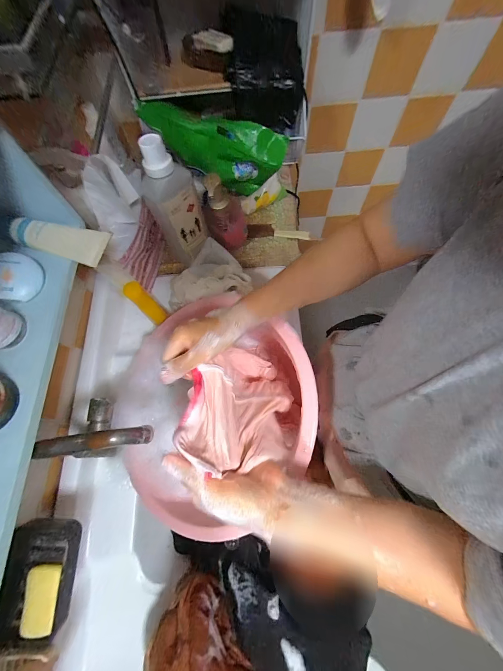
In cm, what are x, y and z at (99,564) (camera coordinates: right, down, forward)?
(-28.9, 43.5, 47.9)

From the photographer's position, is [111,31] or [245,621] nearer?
[245,621]

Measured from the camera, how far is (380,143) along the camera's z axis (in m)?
0.966

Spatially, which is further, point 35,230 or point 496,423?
point 35,230

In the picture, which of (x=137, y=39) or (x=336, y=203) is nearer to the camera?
(x=137, y=39)

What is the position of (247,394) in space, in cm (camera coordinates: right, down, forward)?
(-0.6, 9.2, 39.8)

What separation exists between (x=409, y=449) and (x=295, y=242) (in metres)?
0.546

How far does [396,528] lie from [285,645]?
288mm

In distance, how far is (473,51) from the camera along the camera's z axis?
31.73 inches

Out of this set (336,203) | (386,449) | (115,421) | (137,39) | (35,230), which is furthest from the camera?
(336,203)

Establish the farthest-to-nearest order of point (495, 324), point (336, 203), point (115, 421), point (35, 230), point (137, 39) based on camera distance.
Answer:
point (336, 203) → point (137, 39) → point (115, 421) → point (35, 230) → point (495, 324)

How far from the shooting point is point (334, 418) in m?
0.418

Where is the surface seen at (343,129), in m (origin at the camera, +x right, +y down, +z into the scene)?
(0.346, -0.776, 0.953)

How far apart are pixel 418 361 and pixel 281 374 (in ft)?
1.101

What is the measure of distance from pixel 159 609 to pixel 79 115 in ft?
3.527

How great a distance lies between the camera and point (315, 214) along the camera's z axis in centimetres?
126.1

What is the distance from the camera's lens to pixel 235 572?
0.399 meters

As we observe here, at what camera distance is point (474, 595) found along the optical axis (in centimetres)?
22.1

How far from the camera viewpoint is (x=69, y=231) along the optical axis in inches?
14.73

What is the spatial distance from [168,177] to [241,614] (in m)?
0.709

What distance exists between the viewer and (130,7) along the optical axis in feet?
1.716

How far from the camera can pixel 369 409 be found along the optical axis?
348 millimetres

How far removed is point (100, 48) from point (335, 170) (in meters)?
0.885
